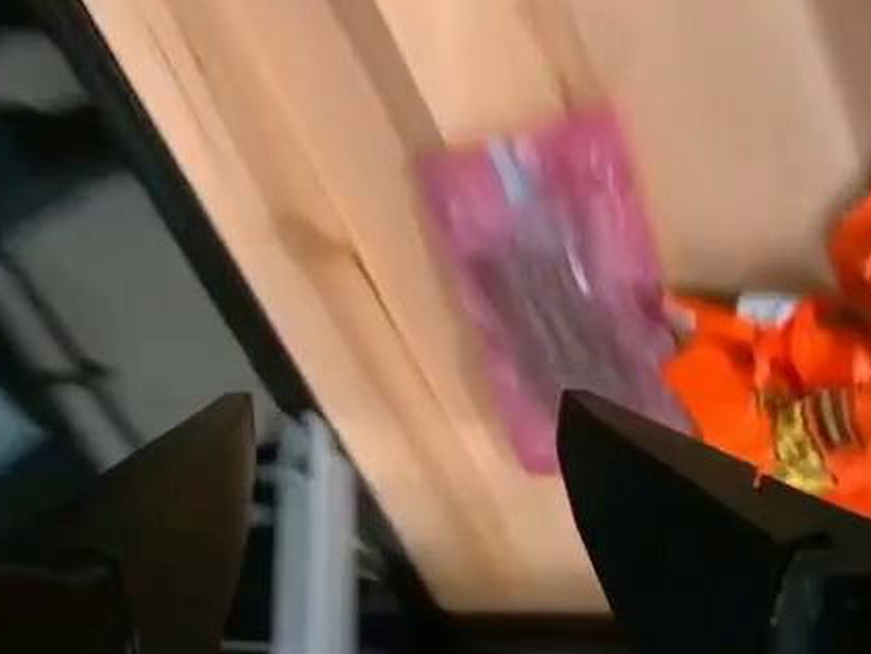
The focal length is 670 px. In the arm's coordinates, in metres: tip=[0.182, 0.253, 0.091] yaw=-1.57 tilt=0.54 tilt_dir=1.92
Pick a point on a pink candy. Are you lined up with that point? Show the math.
Pink candy: pixel (557, 272)
Going straight down, the gripper lands at: (568, 212)
Error right in the picture ~ 0.000 m
Error up in the picture ~ -0.018 m
Picture right, in the arm's axes = (cos(yaw), sin(yaw)) = (cos(-1.57), sin(-1.57)) = (0.001, -1.000)
Picture up, in the arm's axes = (-sin(yaw), cos(yaw)) = (1.000, 0.001)
Move = error right * picture right + error up * picture up = 0.000 * (0.001, -1.000) + (-0.018) * (1.000, 0.001) = (-0.018, 0.000) m
Goal = tip + move = (0.182, 0.253) + (-0.018, 0.000) = (0.164, 0.253) m
Distance to move = sqrt((-0.018)**2 + 0.000**2) = 0.018 m
Lined up (within 0.02 m)? 0.018 < 0.02, so yes
